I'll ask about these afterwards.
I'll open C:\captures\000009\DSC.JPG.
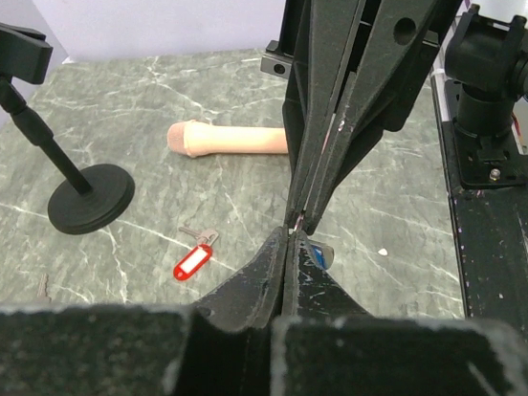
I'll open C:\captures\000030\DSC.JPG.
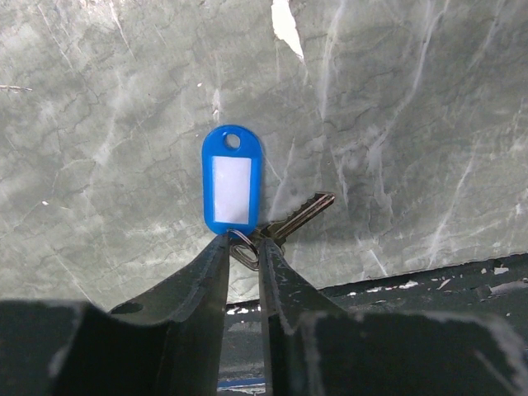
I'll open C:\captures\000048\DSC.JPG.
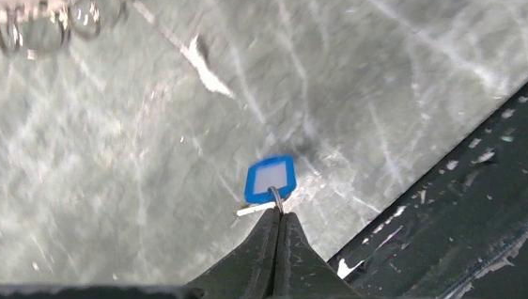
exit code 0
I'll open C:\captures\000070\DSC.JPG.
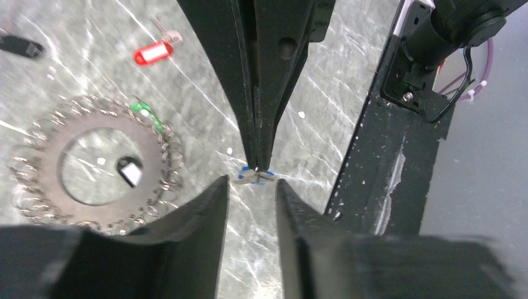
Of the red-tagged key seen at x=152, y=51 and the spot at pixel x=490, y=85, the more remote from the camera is the spot at pixel x=490, y=85.
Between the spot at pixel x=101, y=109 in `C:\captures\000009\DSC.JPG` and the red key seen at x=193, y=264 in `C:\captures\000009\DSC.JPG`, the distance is 384 mm.
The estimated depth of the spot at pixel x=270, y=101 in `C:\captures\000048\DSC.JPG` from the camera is 209 mm.
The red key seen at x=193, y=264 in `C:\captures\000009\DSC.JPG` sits 461 mm from the camera.
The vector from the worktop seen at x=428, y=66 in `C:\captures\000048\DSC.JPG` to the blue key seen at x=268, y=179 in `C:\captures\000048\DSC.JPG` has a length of 100 mm.
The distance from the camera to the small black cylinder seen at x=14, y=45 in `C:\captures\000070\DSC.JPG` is 313 mm.
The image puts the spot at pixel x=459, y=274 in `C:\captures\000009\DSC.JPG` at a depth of 386 mm.
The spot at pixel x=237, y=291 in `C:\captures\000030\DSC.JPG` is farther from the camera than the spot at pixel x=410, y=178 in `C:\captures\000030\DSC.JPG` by 43 mm.
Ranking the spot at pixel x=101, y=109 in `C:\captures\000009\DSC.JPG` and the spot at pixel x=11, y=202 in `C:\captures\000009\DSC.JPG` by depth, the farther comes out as the spot at pixel x=101, y=109 in `C:\captures\000009\DSC.JPG`.
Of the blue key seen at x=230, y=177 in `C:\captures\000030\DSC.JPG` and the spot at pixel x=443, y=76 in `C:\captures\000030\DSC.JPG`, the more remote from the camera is the blue key seen at x=230, y=177 in `C:\captures\000030\DSC.JPG`.
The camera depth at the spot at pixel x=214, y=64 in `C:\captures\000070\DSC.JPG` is 115 mm.
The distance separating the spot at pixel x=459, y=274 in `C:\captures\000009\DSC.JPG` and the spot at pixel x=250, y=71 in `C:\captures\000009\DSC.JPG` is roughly 473 mm.
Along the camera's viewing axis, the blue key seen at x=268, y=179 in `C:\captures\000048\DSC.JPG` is 179 mm out.
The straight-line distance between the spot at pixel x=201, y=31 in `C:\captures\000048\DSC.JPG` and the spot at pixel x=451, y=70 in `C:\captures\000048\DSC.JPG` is 126 mm.
